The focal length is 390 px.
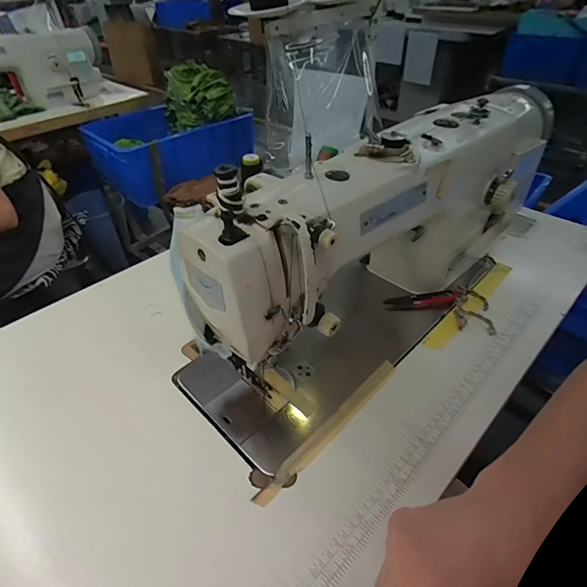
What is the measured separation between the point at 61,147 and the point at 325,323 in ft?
6.967

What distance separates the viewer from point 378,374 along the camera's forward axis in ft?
1.526

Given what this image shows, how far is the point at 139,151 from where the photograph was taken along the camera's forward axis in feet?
4.257

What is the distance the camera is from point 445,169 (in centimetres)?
42.8

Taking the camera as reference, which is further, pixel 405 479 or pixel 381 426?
pixel 381 426

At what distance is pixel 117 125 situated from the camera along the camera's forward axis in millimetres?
1681

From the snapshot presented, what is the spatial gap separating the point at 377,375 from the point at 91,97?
5.876 feet

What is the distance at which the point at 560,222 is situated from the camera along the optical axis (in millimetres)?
730

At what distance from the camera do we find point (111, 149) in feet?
4.336

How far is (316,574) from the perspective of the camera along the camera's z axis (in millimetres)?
312

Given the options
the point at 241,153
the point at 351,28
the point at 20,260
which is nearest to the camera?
the point at 351,28

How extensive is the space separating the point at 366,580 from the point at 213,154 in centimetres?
155.3

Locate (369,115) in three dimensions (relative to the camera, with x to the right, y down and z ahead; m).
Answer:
(0.174, -0.412, 0.905)

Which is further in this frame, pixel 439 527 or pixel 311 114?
pixel 311 114

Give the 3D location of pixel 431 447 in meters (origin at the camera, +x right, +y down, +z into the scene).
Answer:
(0.139, 0.155, 0.393)

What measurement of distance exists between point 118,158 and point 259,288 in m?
1.262

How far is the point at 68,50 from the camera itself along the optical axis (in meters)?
1.531

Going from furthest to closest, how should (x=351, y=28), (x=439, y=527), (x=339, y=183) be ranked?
1. (x=351, y=28)
2. (x=339, y=183)
3. (x=439, y=527)

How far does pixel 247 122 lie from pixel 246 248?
4.894ft

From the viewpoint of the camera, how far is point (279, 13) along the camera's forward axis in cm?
60.2

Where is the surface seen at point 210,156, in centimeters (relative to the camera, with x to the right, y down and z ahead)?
(-33.3, -55.4, 157.9)

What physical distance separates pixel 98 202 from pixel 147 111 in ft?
1.573
